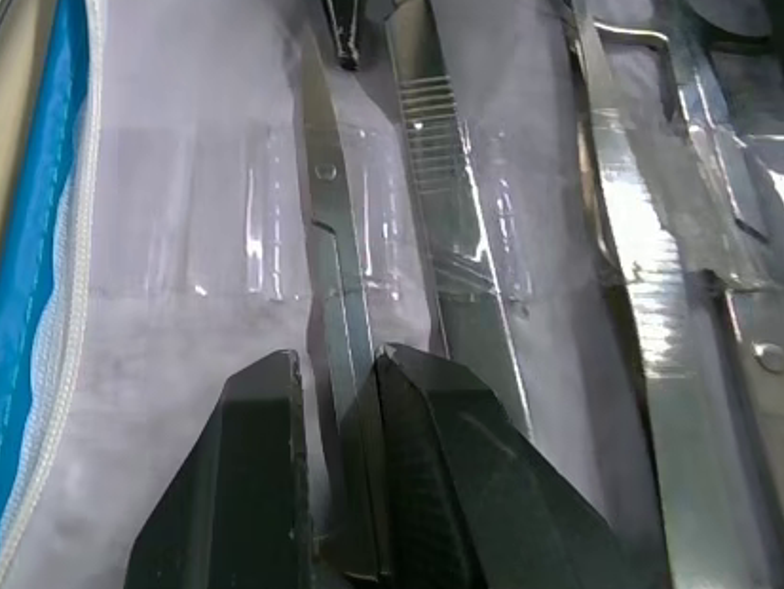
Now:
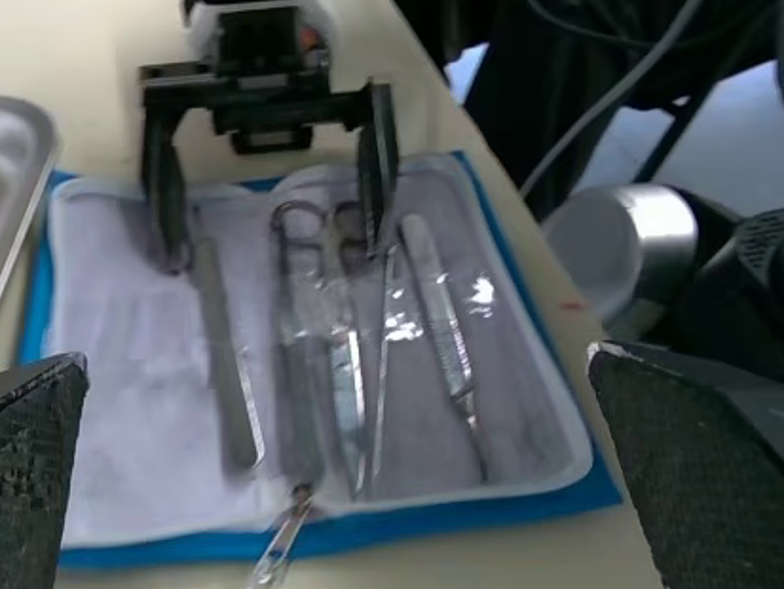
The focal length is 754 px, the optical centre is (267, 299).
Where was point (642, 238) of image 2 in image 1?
out of view
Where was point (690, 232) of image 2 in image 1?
out of view
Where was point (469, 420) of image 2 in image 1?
out of view
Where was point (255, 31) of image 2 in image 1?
out of view
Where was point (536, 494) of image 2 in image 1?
out of view
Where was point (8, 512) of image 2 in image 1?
on the gripper
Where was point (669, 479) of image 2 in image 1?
on the gripper
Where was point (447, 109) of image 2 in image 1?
out of view
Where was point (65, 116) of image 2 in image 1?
out of view
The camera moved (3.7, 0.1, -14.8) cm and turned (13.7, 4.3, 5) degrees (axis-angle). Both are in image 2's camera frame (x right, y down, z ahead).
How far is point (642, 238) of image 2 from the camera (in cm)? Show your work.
Same point in image 1: out of view, so can't triangulate
Depth: about 42.5 cm
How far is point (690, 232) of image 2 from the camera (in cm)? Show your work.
Same point in image 1: out of view, so can't triangulate
Depth: about 41.9 cm
